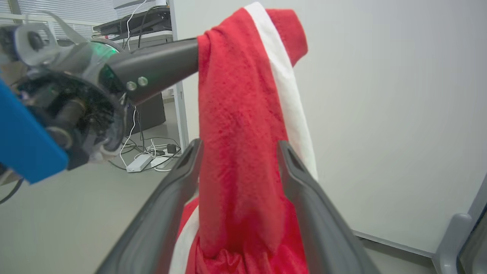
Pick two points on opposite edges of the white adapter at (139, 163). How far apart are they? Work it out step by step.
True size: about 16.9 cm
Opposite edges: (130, 172), (149, 155)
Size in the image = sqrt((149 - 130)^2 + (172 - 155)^2) = 25 px
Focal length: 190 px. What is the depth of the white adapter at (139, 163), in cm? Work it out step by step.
Depth = focal length * true size / size in the image = 190 * 16.9 / 25 = 128.4 cm
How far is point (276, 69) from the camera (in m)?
0.103
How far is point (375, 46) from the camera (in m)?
0.447
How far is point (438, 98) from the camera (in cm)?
41.8
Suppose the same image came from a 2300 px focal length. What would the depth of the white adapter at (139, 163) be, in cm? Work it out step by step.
Depth = focal length * true size / size in the image = 2300 * 16.9 / 25 = 1554.8 cm
